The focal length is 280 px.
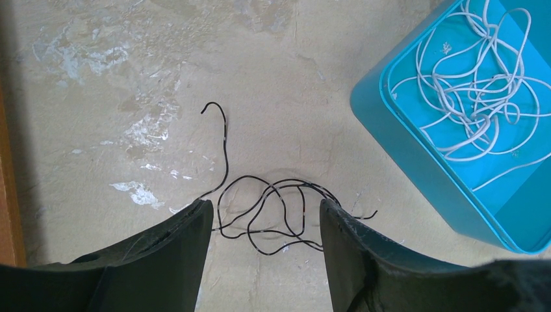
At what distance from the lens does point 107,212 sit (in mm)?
219

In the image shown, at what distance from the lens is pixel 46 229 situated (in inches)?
8.35

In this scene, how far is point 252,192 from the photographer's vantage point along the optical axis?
236 mm

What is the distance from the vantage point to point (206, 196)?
0.754ft

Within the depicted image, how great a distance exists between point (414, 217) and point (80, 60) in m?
0.312

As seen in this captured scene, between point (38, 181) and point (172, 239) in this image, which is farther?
point (38, 181)

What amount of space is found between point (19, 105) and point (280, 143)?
20.1cm

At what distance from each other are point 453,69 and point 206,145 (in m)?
0.236

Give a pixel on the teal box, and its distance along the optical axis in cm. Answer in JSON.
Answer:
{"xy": [416, 169], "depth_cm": 23.3}

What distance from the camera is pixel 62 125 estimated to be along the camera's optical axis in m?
0.213

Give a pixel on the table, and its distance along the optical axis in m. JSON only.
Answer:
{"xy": [312, 84], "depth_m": 0.242}

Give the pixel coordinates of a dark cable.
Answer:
(285, 212)

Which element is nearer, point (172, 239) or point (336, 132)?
point (172, 239)

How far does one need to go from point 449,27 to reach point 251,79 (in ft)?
0.632

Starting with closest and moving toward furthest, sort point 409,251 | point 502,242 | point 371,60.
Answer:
point 409,251 < point 502,242 < point 371,60

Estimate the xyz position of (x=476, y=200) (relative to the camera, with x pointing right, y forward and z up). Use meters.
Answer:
(0.143, 0.201, -0.030)

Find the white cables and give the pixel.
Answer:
[477, 97]

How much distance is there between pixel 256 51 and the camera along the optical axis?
0.235m

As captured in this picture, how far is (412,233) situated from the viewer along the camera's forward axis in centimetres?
25.7

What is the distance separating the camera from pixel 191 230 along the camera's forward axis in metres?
0.111

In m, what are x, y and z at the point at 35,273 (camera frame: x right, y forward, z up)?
(-0.036, 0.041, -0.017)
